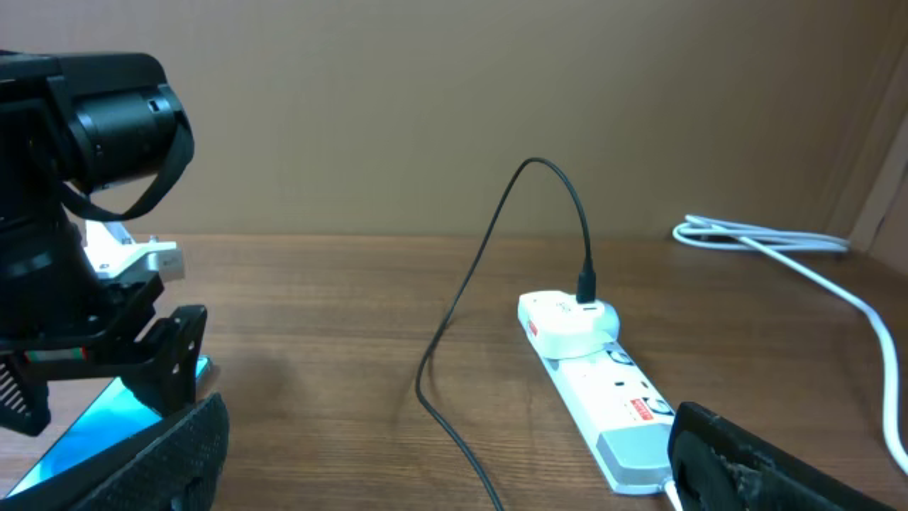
measured fingertip distance to the socket at (603, 391) - 10.7 inches.
